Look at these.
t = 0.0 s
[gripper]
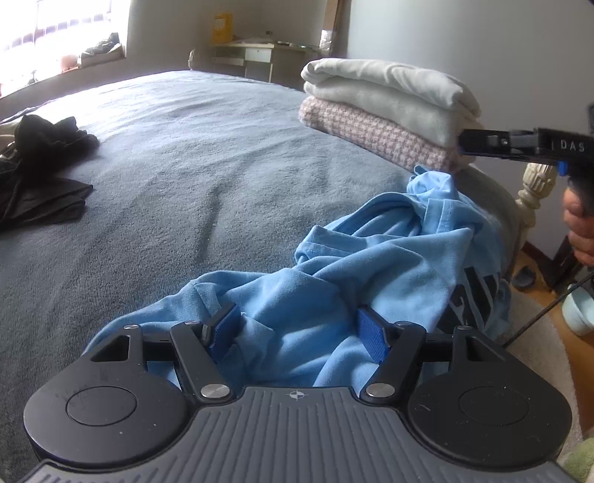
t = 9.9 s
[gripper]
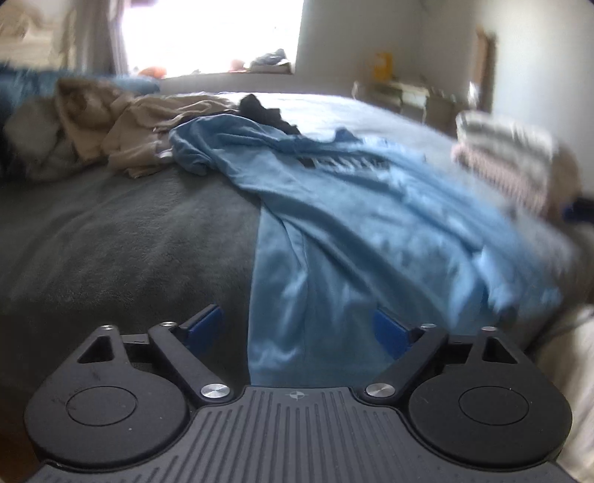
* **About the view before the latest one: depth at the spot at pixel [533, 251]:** 121 centimeters
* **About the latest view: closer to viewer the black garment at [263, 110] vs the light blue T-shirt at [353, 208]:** the light blue T-shirt
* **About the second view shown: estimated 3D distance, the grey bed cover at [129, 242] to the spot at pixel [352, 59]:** 239 centimeters
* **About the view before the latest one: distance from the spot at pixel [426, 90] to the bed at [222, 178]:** 28 centimeters
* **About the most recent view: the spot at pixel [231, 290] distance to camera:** 21 centimeters
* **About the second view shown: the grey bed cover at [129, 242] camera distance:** 24 centimeters
